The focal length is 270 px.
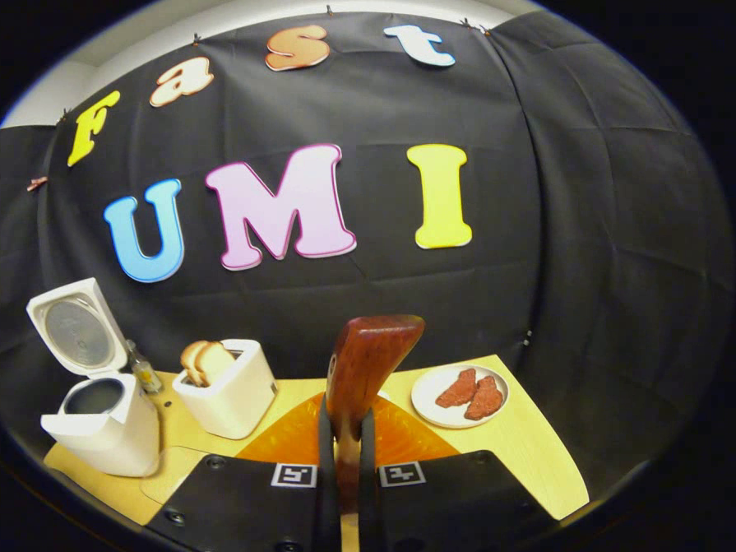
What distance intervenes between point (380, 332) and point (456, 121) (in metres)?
0.752

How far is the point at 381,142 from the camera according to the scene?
0.581 meters

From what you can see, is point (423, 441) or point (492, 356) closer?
point (423, 441)

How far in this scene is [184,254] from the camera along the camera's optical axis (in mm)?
598

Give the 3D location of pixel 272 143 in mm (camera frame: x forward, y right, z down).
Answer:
(551, -230, -378)

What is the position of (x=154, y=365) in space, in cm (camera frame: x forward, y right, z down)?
(66.8, -76.8, 37.8)

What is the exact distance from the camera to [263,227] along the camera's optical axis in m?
0.605

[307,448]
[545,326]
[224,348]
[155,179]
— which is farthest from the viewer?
[545,326]

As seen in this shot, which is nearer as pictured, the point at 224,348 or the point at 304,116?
the point at 224,348

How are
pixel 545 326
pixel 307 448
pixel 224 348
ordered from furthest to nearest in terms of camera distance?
pixel 545 326
pixel 224 348
pixel 307 448

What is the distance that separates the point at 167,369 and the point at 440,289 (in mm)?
965

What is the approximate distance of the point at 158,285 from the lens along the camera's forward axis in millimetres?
606

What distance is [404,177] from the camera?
60.9 cm

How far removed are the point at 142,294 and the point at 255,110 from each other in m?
0.716

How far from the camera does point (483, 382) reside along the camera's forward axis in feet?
1.523

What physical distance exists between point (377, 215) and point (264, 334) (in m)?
0.472

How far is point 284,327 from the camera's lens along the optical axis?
26.76 inches

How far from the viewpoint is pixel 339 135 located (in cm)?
56.6

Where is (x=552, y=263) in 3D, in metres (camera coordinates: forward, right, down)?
(0.677, 0.580, -0.043)

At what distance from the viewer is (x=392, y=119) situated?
0.568 meters

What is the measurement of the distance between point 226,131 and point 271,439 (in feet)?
2.474

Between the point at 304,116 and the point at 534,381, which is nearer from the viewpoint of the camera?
the point at 304,116

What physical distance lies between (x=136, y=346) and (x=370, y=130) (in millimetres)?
1102
